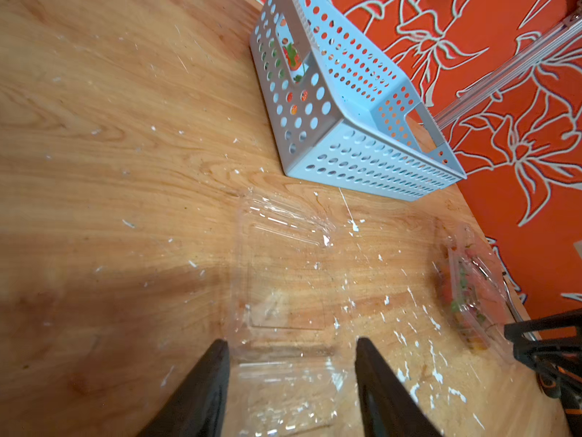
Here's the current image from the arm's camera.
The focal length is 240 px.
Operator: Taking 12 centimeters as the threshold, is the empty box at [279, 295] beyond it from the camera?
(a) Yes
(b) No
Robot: a
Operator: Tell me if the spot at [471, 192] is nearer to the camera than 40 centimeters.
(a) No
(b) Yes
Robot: a
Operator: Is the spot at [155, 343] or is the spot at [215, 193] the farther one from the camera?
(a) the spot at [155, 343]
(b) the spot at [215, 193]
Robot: b
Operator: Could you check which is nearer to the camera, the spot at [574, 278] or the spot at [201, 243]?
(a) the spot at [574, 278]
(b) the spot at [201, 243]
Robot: b
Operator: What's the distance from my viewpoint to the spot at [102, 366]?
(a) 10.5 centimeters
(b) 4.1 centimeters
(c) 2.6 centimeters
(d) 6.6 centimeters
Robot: a
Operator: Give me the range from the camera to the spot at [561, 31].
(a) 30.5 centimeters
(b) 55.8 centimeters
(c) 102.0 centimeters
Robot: b
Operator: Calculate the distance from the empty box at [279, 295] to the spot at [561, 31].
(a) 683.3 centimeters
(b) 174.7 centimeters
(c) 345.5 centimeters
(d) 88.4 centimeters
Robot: d
